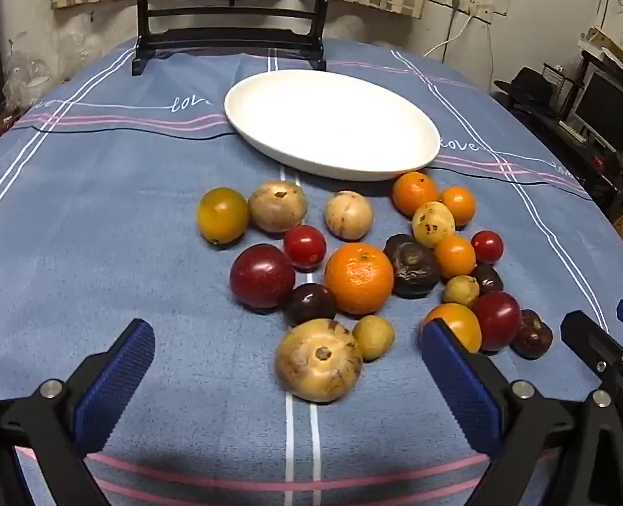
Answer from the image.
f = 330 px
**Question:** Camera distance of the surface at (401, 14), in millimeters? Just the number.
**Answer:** 912

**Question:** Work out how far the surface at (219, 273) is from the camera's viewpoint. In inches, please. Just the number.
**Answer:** 8.5

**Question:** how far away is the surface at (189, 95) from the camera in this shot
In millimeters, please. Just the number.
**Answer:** 371

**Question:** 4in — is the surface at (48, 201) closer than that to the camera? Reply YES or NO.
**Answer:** NO

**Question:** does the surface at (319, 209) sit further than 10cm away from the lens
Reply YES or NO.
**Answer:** YES

